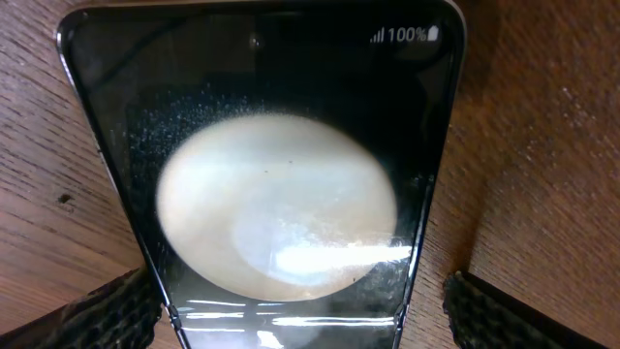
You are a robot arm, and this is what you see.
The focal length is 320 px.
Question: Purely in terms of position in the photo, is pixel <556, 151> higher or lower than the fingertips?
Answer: Higher

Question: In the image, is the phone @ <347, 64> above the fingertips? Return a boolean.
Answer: True

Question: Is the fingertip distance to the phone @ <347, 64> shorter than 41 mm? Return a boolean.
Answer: False

